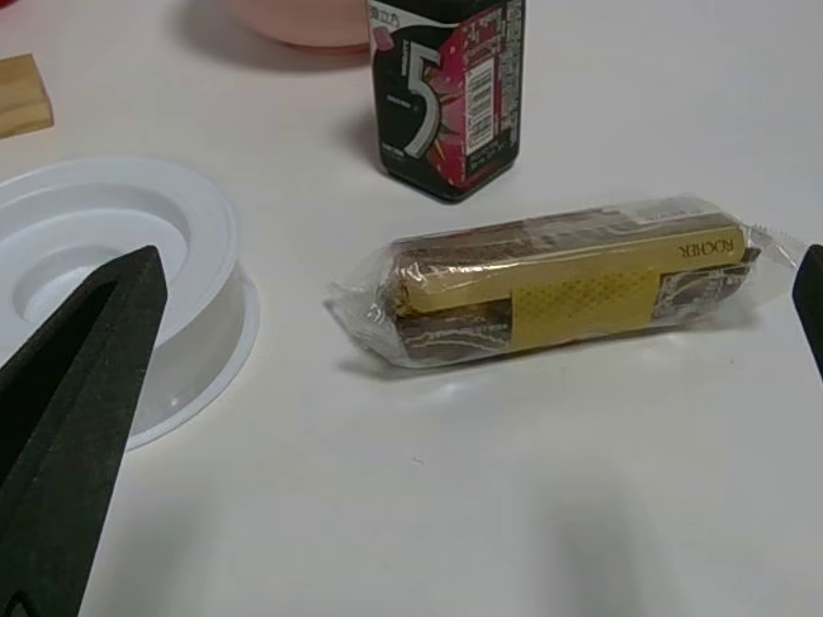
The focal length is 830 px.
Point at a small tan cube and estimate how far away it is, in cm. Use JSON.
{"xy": [8, 82], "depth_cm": 35.1}
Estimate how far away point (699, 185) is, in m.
0.310
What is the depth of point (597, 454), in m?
0.222
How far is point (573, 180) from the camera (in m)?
0.317
